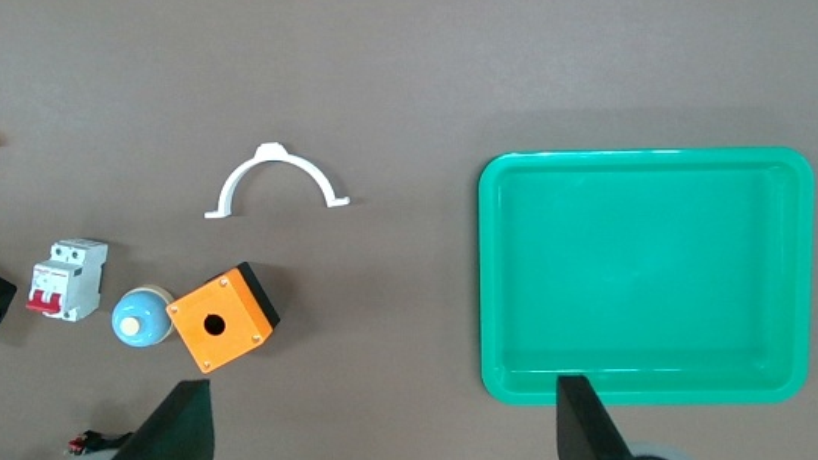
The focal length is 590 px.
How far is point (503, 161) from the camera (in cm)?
58.5
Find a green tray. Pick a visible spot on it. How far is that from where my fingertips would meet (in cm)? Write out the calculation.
Where the fingertips would meet: pixel (384, 388), depth: about 16.4 cm
Green tray: pixel (647, 271), depth: about 61.3 cm
Ahead = object depth - fingertip depth = 61.3 - 16.4 = 44.9 cm
Right of the fingertips: about 24.6 cm
Down from the fingertips: about 4.2 cm
Straight-line distance = sqrt(ahead^2 + right^2 + down^2) = sqrt(44.9^2 + 24.6^2 + 4.2^2) = 51.4 cm
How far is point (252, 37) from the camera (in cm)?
60.9
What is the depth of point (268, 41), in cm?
60.9
